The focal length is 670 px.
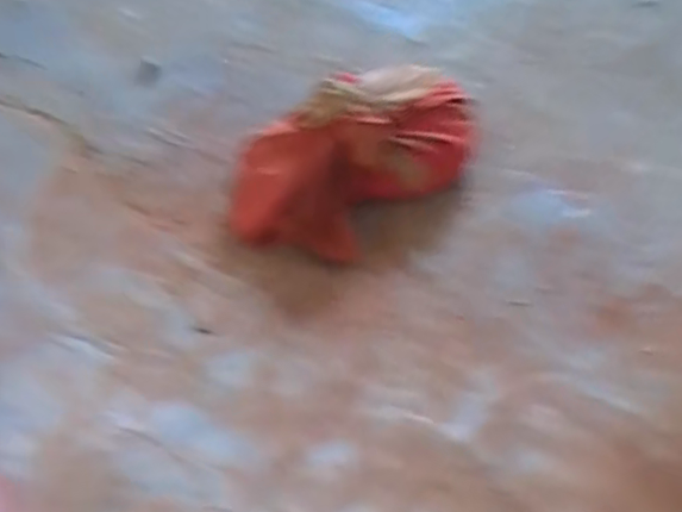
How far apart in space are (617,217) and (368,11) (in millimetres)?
397

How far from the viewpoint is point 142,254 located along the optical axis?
0.609 m

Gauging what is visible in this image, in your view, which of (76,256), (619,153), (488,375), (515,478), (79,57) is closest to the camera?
(515,478)

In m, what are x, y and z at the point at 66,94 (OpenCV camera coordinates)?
(-0.308, -0.181, 0.746)

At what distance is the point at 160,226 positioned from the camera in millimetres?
635

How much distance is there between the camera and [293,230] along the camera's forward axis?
588mm

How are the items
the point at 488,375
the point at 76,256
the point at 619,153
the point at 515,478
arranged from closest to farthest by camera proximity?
the point at 515,478 < the point at 488,375 < the point at 76,256 < the point at 619,153

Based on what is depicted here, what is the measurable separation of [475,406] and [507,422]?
26 millimetres

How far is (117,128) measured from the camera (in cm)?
72.2

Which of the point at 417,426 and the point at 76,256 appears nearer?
the point at 417,426

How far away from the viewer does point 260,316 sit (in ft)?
1.830

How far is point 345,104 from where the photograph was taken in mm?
605

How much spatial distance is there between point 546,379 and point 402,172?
8.64 inches

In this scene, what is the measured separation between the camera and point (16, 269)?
1.964 feet

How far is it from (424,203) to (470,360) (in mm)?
159

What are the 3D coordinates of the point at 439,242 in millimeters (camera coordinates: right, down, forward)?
(88, -12, 600)

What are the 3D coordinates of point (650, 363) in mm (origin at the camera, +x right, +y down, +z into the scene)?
(244, 85, 533)

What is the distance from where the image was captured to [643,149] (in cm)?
70.3

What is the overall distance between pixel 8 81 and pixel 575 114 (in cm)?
62.8

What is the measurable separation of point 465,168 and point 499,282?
130 millimetres

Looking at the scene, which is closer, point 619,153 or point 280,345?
point 280,345

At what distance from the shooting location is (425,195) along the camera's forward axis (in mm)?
623
